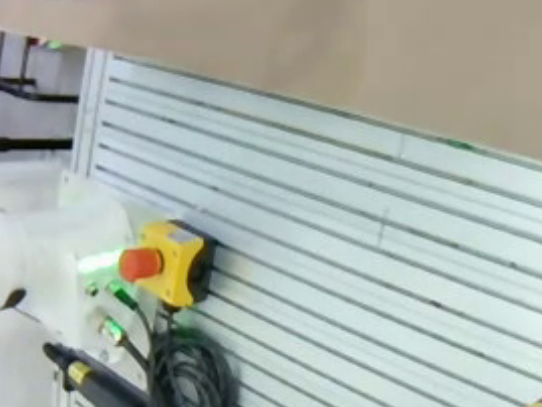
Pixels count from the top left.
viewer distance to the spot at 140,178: 94.3 cm
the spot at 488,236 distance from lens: 63.1 cm
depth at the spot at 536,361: 60.4 cm
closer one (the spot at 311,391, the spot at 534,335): the spot at 534,335
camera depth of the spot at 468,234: 64.4 cm
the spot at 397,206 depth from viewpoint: 69.2 cm
